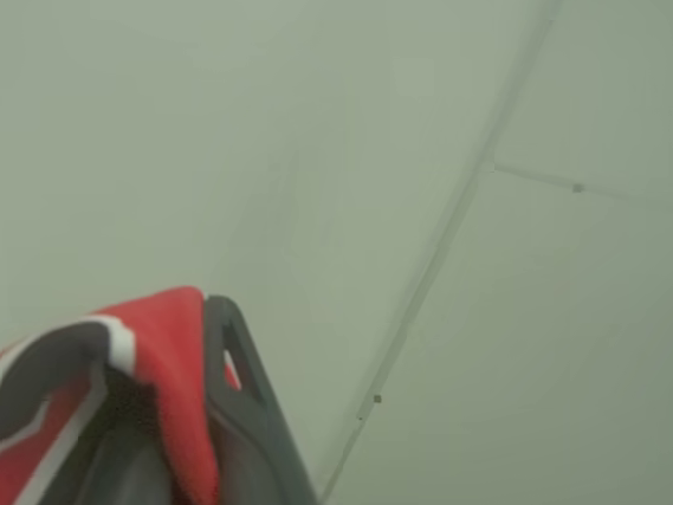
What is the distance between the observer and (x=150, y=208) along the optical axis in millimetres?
599

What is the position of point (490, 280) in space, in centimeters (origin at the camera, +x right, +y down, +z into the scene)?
(24.5, 4.8, 105.7)

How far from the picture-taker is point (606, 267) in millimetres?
1002

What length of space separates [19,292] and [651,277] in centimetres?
88.2

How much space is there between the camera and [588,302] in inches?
39.34

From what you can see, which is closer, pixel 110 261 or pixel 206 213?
pixel 110 261

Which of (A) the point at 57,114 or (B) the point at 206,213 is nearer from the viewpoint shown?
(A) the point at 57,114

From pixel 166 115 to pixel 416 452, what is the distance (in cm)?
74.0

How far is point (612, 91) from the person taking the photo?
1.053 metres

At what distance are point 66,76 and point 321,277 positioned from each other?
0.489 m

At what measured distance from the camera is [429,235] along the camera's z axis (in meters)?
1.075

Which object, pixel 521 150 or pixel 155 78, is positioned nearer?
pixel 155 78

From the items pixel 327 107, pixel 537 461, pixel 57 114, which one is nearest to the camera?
pixel 57 114

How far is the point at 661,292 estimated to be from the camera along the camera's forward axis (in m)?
0.967

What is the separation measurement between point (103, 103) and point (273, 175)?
25.8cm

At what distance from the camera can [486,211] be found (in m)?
1.082

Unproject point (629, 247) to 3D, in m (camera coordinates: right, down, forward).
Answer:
(0.427, -0.006, 0.998)

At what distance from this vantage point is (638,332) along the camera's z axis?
38.40 inches

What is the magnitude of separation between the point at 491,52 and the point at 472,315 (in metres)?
0.424

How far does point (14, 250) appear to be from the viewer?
0.492 metres

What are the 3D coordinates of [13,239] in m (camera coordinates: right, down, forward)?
(-0.294, -0.013, 0.488)

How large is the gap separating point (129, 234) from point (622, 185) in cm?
77.4

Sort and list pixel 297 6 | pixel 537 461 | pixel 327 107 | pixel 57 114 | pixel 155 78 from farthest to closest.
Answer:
1. pixel 537 461
2. pixel 327 107
3. pixel 297 6
4. pixel 155 78
5. pixel 57 114
